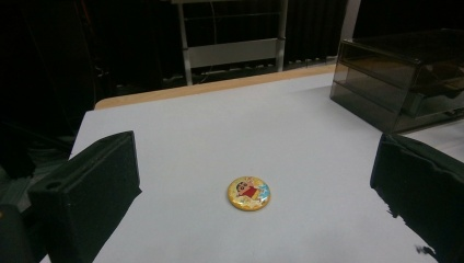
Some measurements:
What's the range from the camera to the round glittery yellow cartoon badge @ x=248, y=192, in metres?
Maybe 0.244 metres.
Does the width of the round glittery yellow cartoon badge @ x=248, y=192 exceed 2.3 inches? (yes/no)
No
